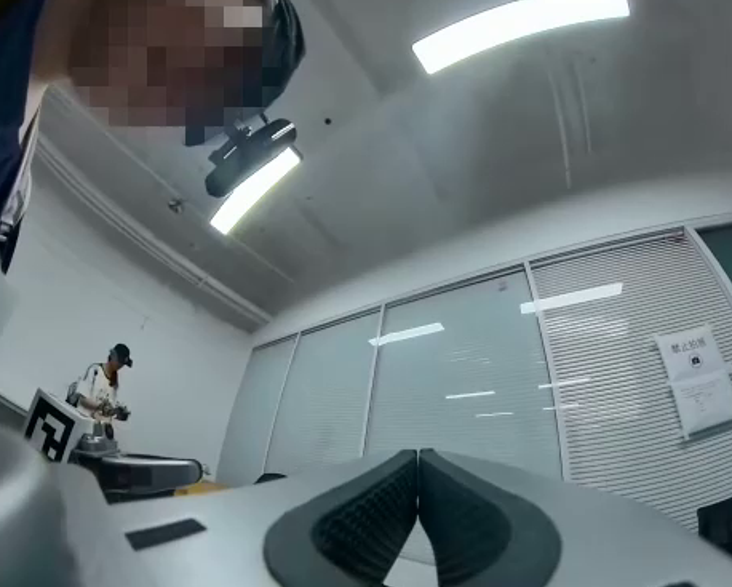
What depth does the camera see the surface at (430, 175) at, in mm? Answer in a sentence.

From the viewpoint of this photo, the surface at (430, 175) is 2287 millimetres away.

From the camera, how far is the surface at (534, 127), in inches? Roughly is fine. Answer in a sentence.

The distance between the lens and the surface at (534, 127) is 64 inches.

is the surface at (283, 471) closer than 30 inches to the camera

No.

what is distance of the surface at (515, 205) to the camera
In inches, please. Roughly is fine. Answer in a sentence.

From the viewpoint of this photo, the surface at (515, 205) is 67 inches away.

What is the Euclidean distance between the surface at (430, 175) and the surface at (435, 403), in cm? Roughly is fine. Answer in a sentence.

Measured point to point, the surface at (430, 175) and the surface at (435, 403) are 212 centimetres apart.

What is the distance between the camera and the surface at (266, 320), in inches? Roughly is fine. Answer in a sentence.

The depth of the surface at (266, 320) is 130 inches.

